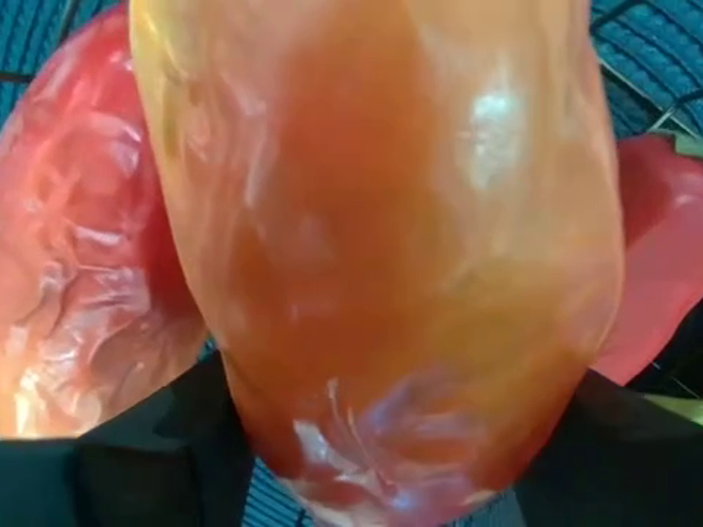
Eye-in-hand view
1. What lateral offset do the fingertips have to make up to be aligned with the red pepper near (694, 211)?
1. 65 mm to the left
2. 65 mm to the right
2
